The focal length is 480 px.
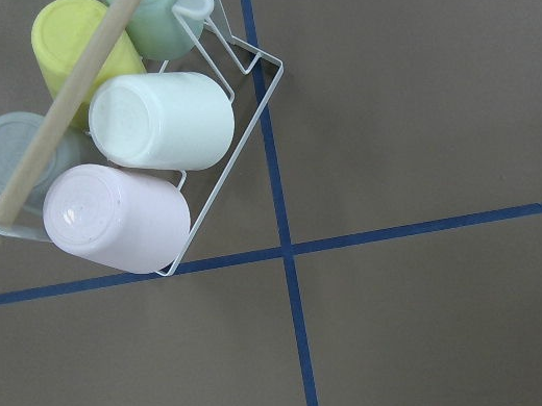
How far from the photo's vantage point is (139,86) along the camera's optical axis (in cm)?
30.5

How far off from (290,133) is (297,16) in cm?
11.7

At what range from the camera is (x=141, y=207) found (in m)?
0.313

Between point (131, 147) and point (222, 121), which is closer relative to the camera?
point (131, 147)

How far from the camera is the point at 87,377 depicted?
45.0cm

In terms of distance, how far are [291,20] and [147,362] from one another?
0.353 metres

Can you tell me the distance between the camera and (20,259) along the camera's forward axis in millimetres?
472

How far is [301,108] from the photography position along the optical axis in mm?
465

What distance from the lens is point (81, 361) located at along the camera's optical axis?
0.452 m

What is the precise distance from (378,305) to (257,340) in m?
0.115

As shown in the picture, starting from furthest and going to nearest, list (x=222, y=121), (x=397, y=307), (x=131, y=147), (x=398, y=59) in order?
(x=398, y=59) → (x=397, y=307) → (x=222, y=121) → (x=131, y=147)

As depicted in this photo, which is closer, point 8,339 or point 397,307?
point 397,307

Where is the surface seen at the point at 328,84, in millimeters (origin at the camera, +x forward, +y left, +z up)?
(465, -55, 113)

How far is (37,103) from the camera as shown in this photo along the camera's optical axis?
49.1 cm

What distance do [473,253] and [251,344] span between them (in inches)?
8.59

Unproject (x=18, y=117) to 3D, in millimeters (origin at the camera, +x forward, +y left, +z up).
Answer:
(315, 160, 54)

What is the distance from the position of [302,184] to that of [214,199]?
8.5 cm

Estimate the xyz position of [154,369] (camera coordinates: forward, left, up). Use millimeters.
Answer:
(445, 107, -153)

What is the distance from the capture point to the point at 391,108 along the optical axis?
45.7 cm

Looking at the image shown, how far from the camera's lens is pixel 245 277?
1.472 ft

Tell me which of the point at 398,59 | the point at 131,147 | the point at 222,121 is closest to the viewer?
the point at 131,147
